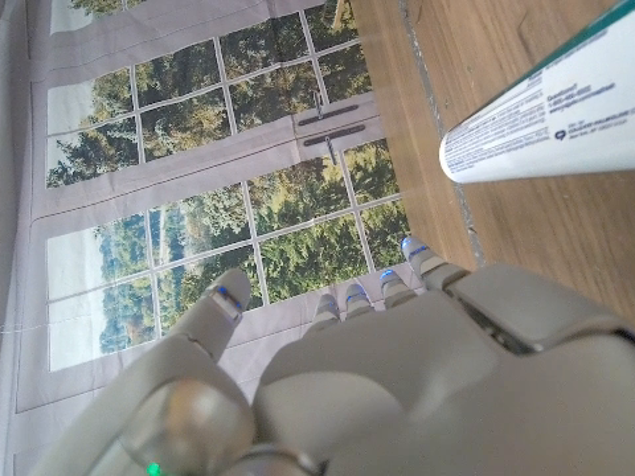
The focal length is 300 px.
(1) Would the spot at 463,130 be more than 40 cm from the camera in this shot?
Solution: no
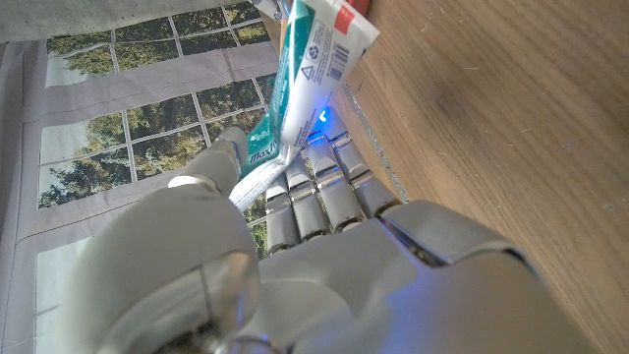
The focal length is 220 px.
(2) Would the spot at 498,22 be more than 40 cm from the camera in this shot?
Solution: no
